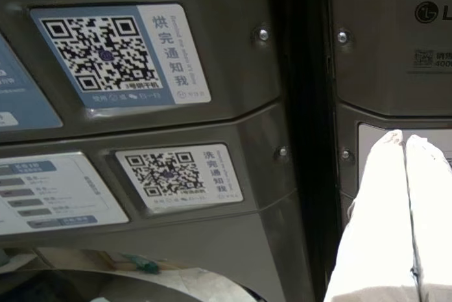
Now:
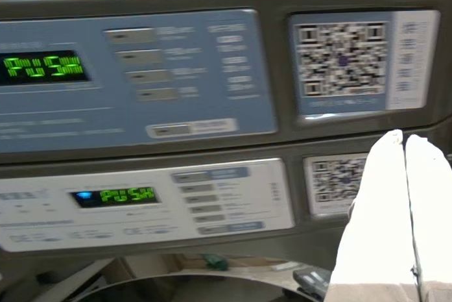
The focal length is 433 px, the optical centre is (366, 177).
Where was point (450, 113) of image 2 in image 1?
[254, 107]
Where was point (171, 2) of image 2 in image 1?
out of view
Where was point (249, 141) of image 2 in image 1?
[39, 135]
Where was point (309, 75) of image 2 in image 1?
[78, 69]
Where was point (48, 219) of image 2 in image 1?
out of view
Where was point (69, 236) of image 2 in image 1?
out of view
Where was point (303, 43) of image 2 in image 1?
[57, 38]
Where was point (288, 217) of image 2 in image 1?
[119, 211]
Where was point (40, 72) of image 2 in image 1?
out of view
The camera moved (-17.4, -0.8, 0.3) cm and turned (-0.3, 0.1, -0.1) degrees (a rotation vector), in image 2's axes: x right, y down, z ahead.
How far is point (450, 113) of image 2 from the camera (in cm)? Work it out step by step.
Same point in image 1: (254, 107)
Lens distortion: small
Without the rotation = (254, 107) rotated by (0.3, -0.1, 0.1) degrees = (253, 104)
Disparity in x = 253 - 450 = -197 px
Pixels from centre = 253 - 366 = -113 px
Depth = (focal length × move right - pixels from centre × move ahead) / disparity = (433 × (-17.4) - (-113) × 0.3) / (-197) = (-7534.2 - (-33.9)) / (-197) = -7500.3 / (-197) = 38.1 cm
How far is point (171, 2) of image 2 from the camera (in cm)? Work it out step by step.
Same point in image 1: out of view, so can't triangulate
Depth by eye ≈ 25.3 cm
